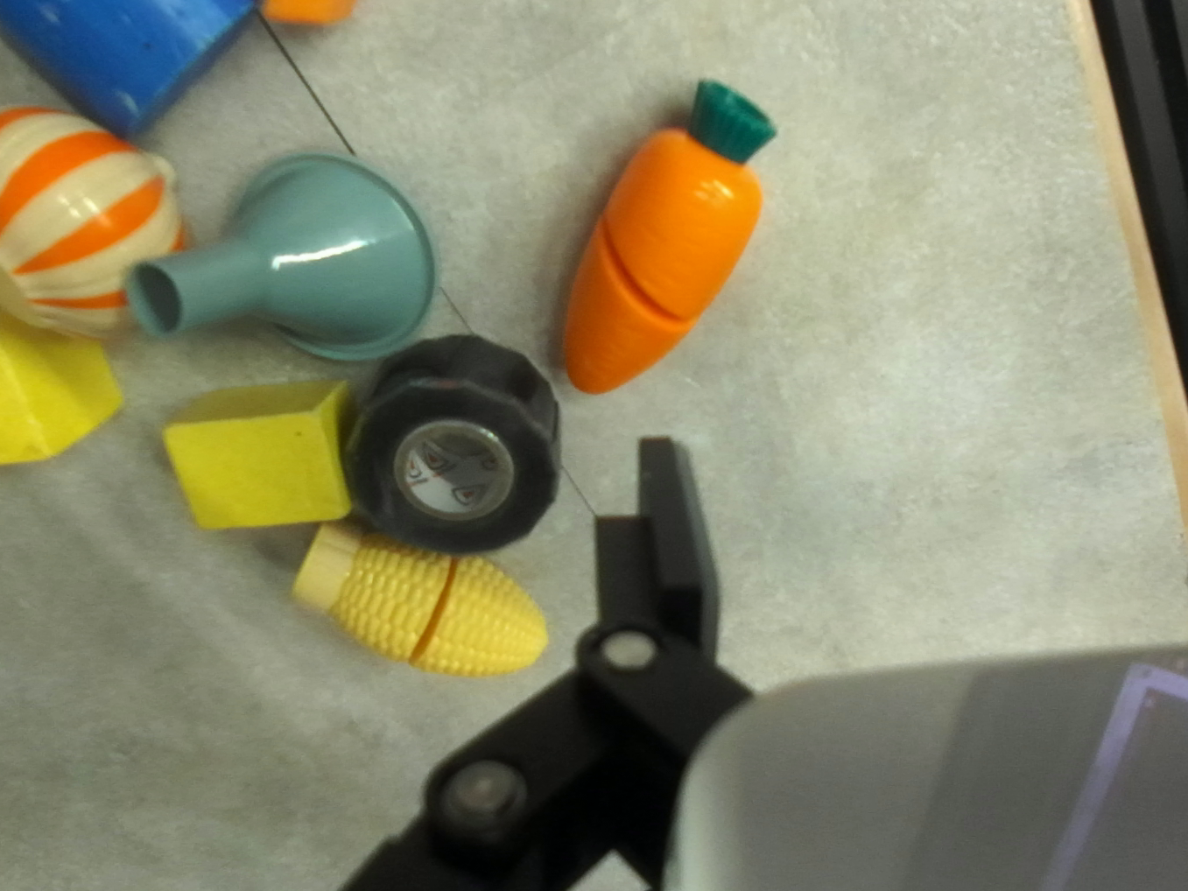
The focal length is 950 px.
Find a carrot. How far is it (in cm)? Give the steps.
Pixel: (670, 240)
Opposite edges: (602, 209), (726, 280)
Size in pixels = √((726 - 602)² + (280 - 209)²) = 143 px
Actual size ≈ 3.4 cm
Distance from the camera = focal length × actual size / size in pixels = 950 × 3.4 / 143 = 22.6 cm
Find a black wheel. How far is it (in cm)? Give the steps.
Pixel: (452, 445)
Opposite edges: (452, 336), (452, 553)
Size in pixels = 553 - 336 = 217 px
Actual size ≈ 5.9 cm
Distance from the camera = focal length × actual size / size in pixels = 950 × 5.9 / 217 = 25.8 cm
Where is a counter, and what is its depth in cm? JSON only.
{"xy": [896, 325], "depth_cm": 26.1}
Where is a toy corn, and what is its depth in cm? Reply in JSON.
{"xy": [424, 603], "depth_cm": 26.7}
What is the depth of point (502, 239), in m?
0.245
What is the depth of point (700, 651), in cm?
10.7
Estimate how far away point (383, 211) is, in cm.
22.7
